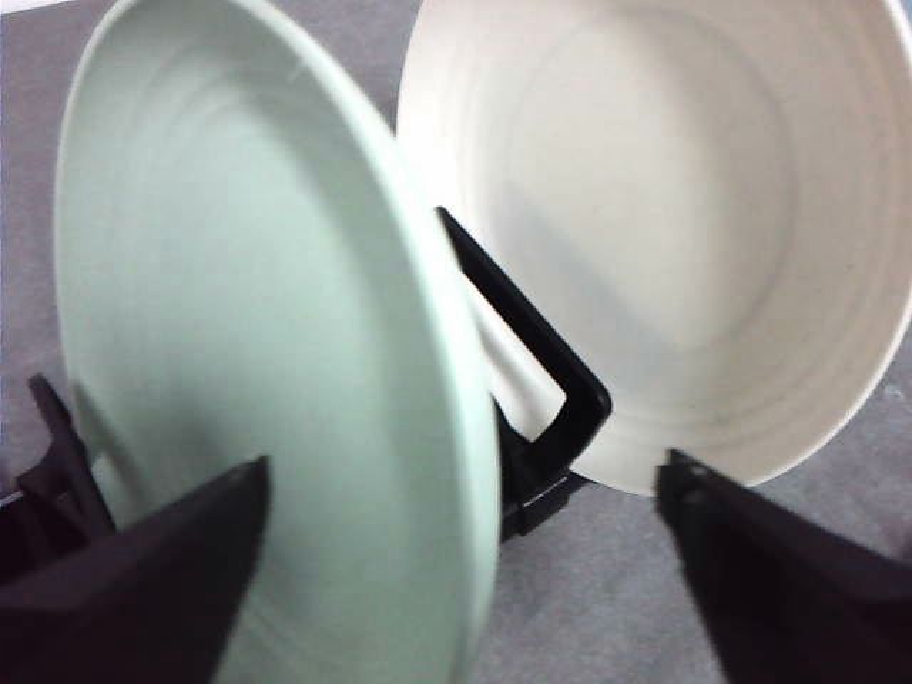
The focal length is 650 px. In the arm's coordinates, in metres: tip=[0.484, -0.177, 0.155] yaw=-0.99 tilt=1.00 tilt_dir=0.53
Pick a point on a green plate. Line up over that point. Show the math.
Green plate: at (257, 342)
Going straight down, the gripper lands at: (466, 473)
Error right in the picture ≈ -0.056 m
Error up in the picture ≈ 0.049 m
Picture right, in the arm's axes = (cos(yaw), sin(yaw)) = (cos(-0.99), sin(-0.99)) = (0.549, -0.836)
Picture up, in the arm's axes = (-sin(yaw), cos(yaw)) = (0.836, 0.549)
Move = error right * picture right + error up * picture up = -0.056 * (0.549, -0.836) + 0.049 * (0.836, 0.549) = (0.010, 0.074) m
Goal = tip + move = (0.484, -0.177) + (0.010, 0.074) = (0.494, -0.103) m
Length of the move = sqrt(0.010^2 + 0.074^2) = 0.075 m
Lined up before the move (within 0.02 m)? 0.075 >= 0.02, so no
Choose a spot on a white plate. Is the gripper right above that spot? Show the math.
White plate: at (669, 242)
Going straight down, the gripper lands at: (466, 473)
Error right in the picture ≈ 0.070 m
Error up in the picture ≈ 0.099 m
Picture right, in the arm's axes = (cos(yaw), sin(yaw)) = (cos(-0.99), sin(-0.99)) = (0.549, -0.836)
Picture up, in the arm's axes = (-sin(yaw), cos(yaw)) = (0.836, 0.549)
Move = error right * picture right + error up * picture up = 0.070 * (0.549, -0.836) + 0.099 * (0.836, 0.549) = (0.121, -0.004) m
Goal = tip + move = (0.484, -0.177) + (0.121, -0.004) = (0.605, -0.181) m
Length of the move = sqrt(0.121^2 + (-0.004)^2) = 0.121 m
Lined up (within 0.02 m)? 0.121 >= 0.02, so no
